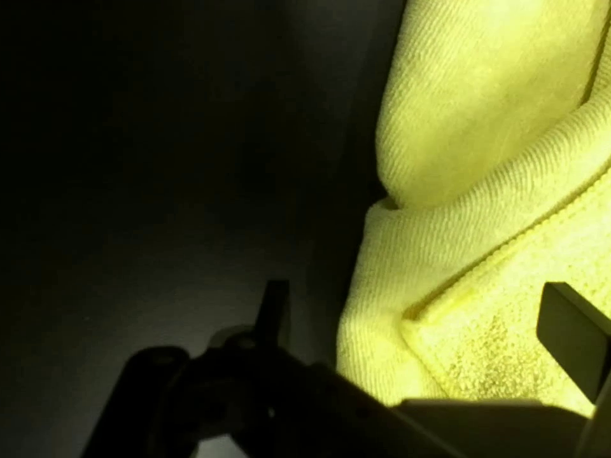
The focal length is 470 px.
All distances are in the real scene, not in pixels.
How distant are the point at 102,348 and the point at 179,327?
34mm

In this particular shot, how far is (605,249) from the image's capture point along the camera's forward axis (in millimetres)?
190

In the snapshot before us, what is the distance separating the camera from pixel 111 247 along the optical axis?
0.649 feet

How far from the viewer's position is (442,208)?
0.16 m

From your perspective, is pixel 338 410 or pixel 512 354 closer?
pixel 338 410

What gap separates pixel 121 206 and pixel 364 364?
118 mm

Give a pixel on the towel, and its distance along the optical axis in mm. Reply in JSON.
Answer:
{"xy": [480, 140], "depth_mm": 183}

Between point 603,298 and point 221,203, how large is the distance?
0.17 meters

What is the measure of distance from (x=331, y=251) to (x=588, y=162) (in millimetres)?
103

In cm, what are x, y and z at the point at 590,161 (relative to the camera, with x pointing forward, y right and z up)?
(15.8, 9.9, 2.3)

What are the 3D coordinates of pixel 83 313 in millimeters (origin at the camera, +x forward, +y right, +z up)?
(203, -94, -36)

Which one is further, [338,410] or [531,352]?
[531,352]

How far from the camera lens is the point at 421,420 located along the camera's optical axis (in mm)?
87

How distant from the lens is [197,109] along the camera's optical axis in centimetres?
18.7

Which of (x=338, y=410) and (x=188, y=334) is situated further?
(x=188, y=334)

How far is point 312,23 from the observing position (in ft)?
0.60

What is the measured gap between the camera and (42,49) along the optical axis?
180 millimetres

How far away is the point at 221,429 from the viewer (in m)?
0.12
